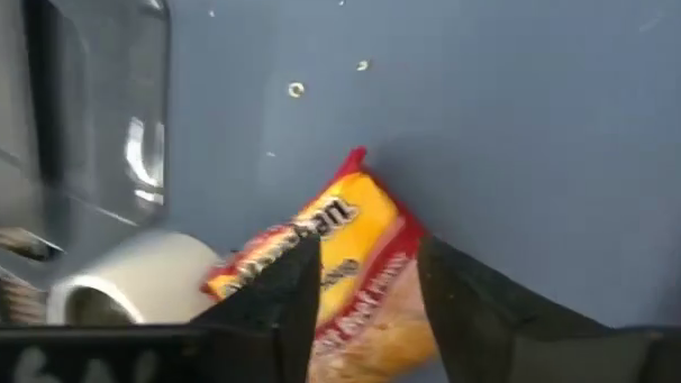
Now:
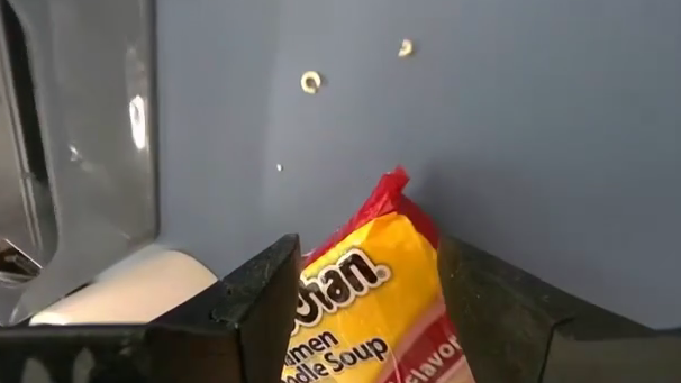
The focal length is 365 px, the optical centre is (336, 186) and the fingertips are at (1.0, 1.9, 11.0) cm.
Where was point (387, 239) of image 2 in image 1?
[356, 189]
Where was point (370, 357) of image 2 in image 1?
[346, 275]
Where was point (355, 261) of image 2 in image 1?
[335, 204]
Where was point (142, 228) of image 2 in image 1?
[147, 216]
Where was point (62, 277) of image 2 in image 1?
[81, 256]
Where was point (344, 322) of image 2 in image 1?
[327, 250]
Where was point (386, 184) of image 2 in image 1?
[353, 156]
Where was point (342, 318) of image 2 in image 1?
[325, 248]
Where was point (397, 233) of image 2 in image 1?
[362, 185]
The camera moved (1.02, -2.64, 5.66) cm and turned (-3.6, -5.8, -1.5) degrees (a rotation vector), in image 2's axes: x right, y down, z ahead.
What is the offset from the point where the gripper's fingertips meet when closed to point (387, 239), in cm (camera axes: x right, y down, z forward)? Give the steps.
Same point in image 1: (356, 189)
Lens distortion: small
Corrected for the turn = (356, 189) rotated by (3.6, 5.8, 1.5) degrees = (394, 167)
Shift in y = 167 − 239 = -72 px
Pixels from centre = 167 − 186 = -19 px
Depth = (focal length × move down − pixels from centre × move ahead) ÷ shift = (365 × (-2.64) − (-19) × 5.66) ÷ (-72) = (-963.6 − (-107.54)) ÷ (-72) = -856.06 ÷ (-72) = 11.9 cm
Right of the camera = (x − centre x) × depth ÷ focal length = (387 − 336) × 11.9 ÷ 365 = 1.7 cm
Down from the camera = (y − centre y) × depth ÷ focal length = (239 − 186) × 11.9 ÷ 365 = 1.7 cm
From the fingertips = (right, down, depth) − fingertips = (1.7, 1.7, 11.9) − (1.0, 1.9, 11.0) = (0.7, -0.2, 0.9) cm
Would the fingertips close on that exact spot? maybe
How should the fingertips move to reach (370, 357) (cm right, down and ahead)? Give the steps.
Same point in image 1: (346, 275)
Lens distortion: small
Corrected for the turn = (346, 275) rotated by (3.6, 5.8, 1.5) degrees = (381, 252)
Shift in y = 252 − 357 = -105 px
Pixels from centre = 252 − 186 = 66 px
Depth = (focal length × move down − pixels from centre × move ahead) ÷ shift = (365 × (-2.64) − 66 × 5.66) ÷ (-105) = (-963.6 − 373.56) ÷ (-105) = -1337.16 ÷ (-105) = 12.7 cm
Right of the camera = (x − centre x) × depth ÷ focal length = (370 − 336) × 12.7 ÷ 365 = 1.2 cm
Down from the camera = (y − centre y) × depth ÷ focal length = (357 − 186) × 12.7 ÷ 365 = 5.9 cm
From the fingertips = (right, down, depth) − fingertips = (1.2, 5.9, 12.7) − (1.0, 1.9, 11.0) = (0.2, 4.0, 1.7) cm
Would the fingertips close on that exact spot? no
